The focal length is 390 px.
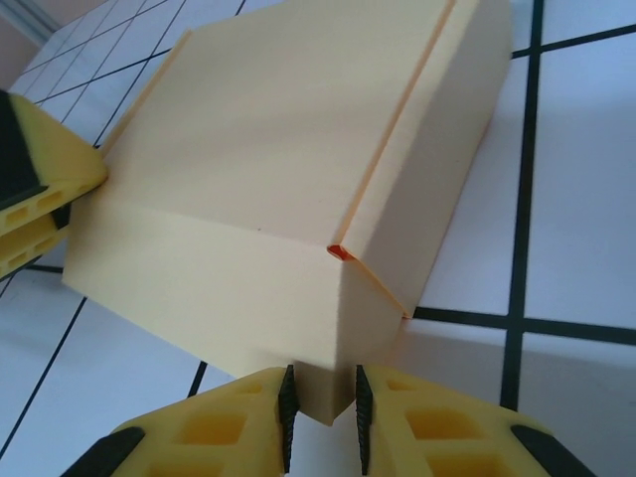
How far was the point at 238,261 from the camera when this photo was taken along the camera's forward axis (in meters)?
0.10

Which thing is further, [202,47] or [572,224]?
[202,47]

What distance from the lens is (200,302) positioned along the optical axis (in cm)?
11.4

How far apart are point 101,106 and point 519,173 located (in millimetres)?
345

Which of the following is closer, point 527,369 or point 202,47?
point 527,369

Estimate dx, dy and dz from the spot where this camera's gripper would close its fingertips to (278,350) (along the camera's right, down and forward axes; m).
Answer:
(-0.011, -0.008, 0.002)

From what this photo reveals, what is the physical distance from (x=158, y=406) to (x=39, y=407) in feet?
0.26

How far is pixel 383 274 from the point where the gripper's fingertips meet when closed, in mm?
30

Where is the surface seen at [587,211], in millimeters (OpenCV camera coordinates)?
(72, -8, 103)

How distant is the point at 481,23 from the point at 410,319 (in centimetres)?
8.7

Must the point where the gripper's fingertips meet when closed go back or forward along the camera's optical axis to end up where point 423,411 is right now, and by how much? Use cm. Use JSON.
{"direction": "back", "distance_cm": 2.4}

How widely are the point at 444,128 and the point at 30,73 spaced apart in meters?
0.68

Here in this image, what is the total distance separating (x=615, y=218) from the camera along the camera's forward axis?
0.10 meters

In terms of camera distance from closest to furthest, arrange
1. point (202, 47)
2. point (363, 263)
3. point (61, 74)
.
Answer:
point (363, 263) < point (202, 47) < point (61, 74)

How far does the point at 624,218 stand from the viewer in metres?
0.10

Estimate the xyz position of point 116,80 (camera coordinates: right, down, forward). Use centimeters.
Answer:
(-18.2, -14.7, 35.3)

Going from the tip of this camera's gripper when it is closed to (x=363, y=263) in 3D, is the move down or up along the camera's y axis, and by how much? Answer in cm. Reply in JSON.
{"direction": "up", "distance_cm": 3.0}

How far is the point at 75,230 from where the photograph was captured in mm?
168

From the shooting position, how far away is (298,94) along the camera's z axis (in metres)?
0.12

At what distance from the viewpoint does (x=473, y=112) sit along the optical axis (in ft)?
0.39

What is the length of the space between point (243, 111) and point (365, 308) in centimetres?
8.1

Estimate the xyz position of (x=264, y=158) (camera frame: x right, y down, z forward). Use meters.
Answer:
(-0.015, -0.024, 0.114)

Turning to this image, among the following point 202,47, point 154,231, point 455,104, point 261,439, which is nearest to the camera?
point 261,439

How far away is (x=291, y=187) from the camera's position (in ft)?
0.34

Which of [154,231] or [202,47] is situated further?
[202,47]

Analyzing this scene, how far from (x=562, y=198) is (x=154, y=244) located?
12.4 cm

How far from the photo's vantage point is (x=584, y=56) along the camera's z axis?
0.13 metres
